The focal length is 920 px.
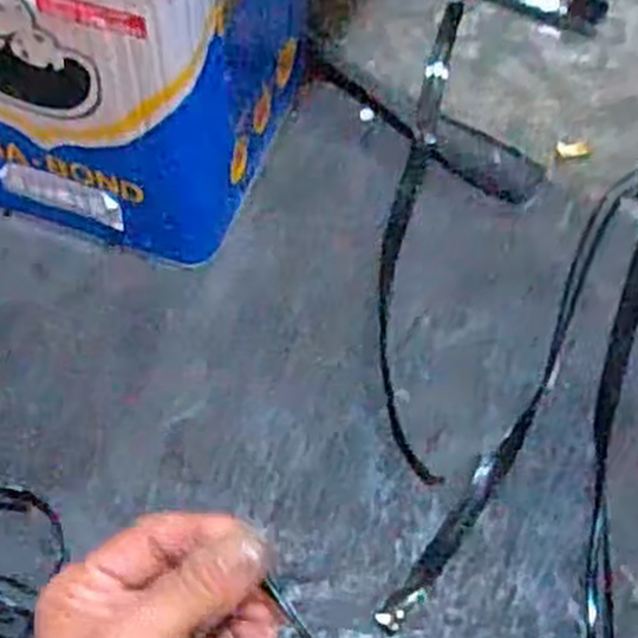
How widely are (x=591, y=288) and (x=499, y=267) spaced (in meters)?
0.068

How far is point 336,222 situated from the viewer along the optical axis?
740mm

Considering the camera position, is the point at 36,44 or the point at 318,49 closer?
the point at 36,44

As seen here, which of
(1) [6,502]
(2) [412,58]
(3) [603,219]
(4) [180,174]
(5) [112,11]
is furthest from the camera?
(2) [412,58]

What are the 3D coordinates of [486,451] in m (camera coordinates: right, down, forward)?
(0.118, 0.096, 0.663)

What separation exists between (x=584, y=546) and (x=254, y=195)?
36.2 centimetres

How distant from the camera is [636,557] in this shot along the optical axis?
2.066ft

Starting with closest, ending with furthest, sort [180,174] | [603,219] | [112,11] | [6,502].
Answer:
[112,11], [6,502], [180,174], [603,219]

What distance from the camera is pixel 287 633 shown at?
577 mm

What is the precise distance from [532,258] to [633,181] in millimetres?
113

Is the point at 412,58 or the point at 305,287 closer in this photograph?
the point at 305,287

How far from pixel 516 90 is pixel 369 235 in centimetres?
20.1

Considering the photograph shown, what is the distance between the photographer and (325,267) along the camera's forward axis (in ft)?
2.380

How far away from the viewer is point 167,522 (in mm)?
321

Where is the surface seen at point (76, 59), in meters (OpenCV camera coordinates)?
(-0.145, -0.151, 0.566)

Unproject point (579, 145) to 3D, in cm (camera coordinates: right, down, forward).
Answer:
(20.7, -13.4, 80.3)

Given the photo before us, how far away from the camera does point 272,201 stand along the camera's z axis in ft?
2.457

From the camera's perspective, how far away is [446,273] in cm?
72.2

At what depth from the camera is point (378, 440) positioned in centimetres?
66.5

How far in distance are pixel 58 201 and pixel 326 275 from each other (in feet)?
0.681

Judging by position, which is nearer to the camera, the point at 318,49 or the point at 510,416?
the point at 510,416

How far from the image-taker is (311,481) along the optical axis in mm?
647

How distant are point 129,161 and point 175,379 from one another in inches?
6.08
